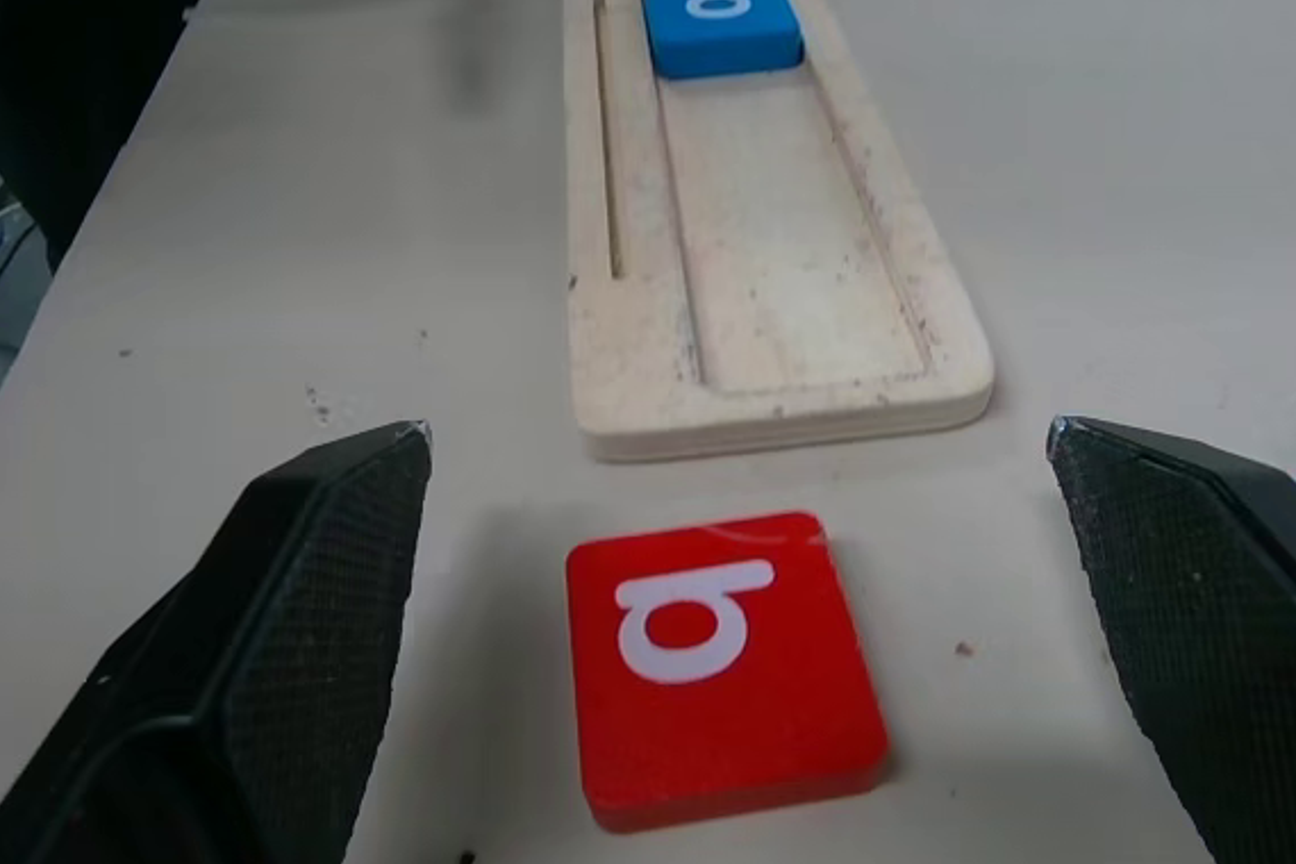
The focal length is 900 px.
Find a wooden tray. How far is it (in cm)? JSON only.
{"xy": [767, 296], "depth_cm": 14.3}
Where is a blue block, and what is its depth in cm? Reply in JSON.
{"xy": [730, 23], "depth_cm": 18.9}
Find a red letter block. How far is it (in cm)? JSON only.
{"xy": [726, 696], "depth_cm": 9.3}
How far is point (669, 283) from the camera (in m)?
0.14
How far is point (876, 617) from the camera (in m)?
0.11
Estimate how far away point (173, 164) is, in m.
0.19
